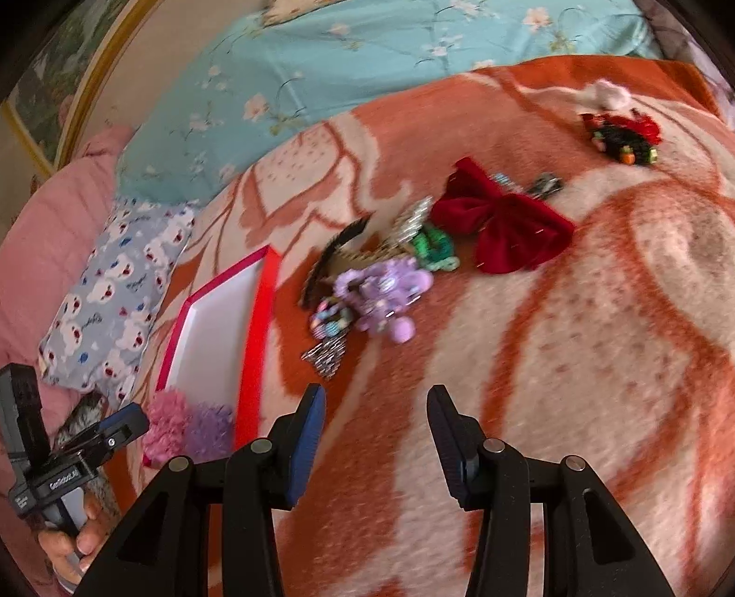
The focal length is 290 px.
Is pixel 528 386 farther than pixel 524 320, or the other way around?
pixel 524 320

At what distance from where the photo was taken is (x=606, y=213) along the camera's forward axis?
162 millimetres

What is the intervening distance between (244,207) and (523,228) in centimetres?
52.6

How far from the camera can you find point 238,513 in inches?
1.87

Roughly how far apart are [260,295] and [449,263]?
20.8 cm

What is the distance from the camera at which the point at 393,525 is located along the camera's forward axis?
0.118 m

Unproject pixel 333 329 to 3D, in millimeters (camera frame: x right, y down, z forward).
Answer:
(-31, 29, 267)

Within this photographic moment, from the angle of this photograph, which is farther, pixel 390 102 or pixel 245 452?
pixel 390 102

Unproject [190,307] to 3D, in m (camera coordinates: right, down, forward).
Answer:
(-0.306, 0.011, 0.435)

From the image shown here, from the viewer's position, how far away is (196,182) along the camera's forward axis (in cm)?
60.1

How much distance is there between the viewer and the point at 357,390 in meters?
0.210

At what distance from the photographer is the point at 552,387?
0.122m

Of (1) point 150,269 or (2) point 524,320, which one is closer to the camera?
(2) point 524,320

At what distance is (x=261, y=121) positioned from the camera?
48.6 centimetres

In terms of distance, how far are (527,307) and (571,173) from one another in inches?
6.14

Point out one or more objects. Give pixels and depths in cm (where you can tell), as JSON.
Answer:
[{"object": "bear-print pillow", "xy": [114, 295]}, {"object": "pink quilt", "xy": [34, 248]}, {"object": "red velvet bow", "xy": [507, 230], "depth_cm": 19.4}, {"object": "lilac scrunchie", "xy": [385, 291], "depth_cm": 22.0}]

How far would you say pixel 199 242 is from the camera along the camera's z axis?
59.7cm

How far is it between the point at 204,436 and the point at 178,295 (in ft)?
1.440
